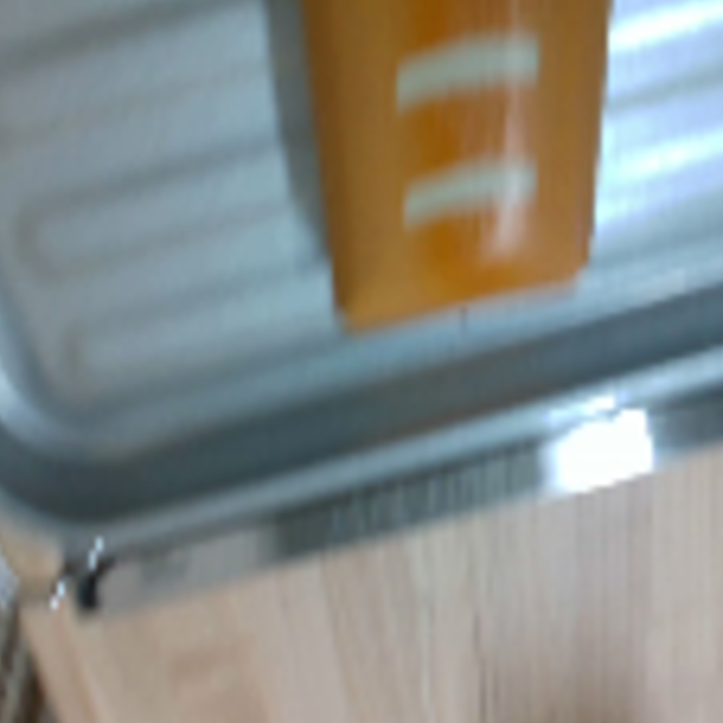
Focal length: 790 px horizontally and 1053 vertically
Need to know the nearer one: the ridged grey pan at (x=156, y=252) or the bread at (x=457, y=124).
the bread
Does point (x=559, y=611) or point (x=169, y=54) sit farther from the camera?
point (x=559, y=611)
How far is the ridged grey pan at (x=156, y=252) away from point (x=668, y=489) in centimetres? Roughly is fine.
21 cm
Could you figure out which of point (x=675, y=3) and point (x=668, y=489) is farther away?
point (x=668, y=489)
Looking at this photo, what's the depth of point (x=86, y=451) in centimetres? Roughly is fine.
18 cm
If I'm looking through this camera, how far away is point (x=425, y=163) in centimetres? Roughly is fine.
13 cm
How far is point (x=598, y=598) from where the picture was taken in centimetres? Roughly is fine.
31 cm
